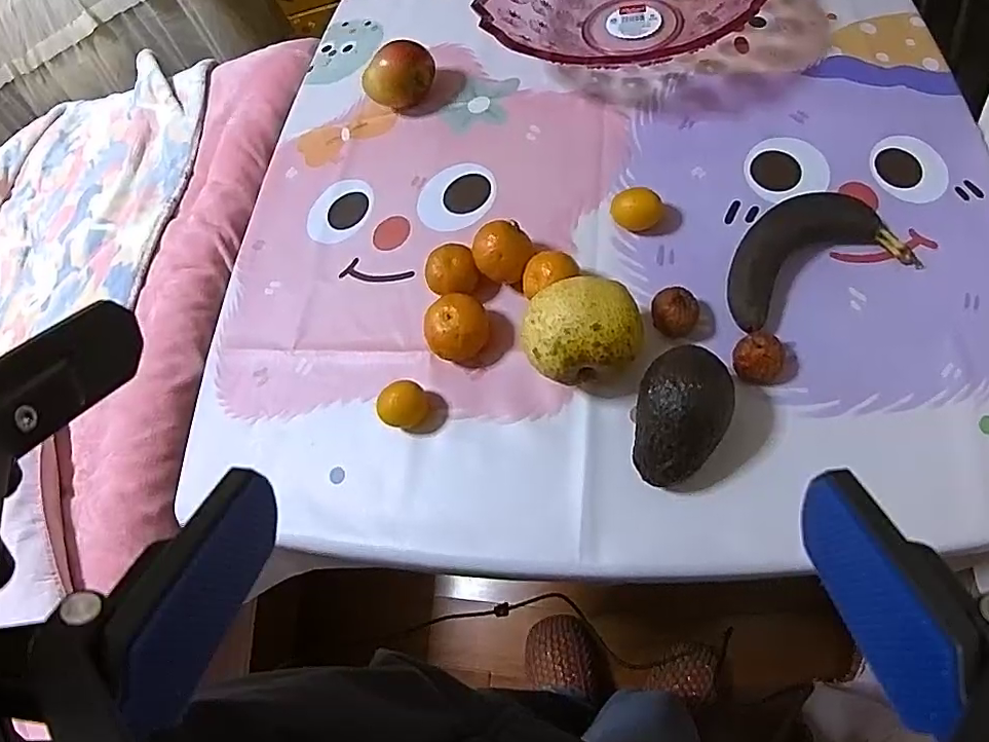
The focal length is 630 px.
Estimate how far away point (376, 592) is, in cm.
102.0
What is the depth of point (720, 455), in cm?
36.4
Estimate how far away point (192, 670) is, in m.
0.075
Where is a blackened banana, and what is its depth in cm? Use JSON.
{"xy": [820, 220], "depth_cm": 39.9}
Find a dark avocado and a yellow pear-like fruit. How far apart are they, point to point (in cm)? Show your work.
Dark avocado: at (688, 392), depth ≈ 33.7 cm
Yellow pear-like fruit: at (579, 327), depth ≈ 35.9 cm
Difference in the image plane ≈ 6.9 cm
Depth difference = 35.9 - 33.7 = 2.2 cm
Distance = √(difference in the image plane² + depth difference²) = √(6.9² + 2.2²) = 7.2 cm
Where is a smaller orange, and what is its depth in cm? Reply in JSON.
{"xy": [448, 271], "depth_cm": 44.2}
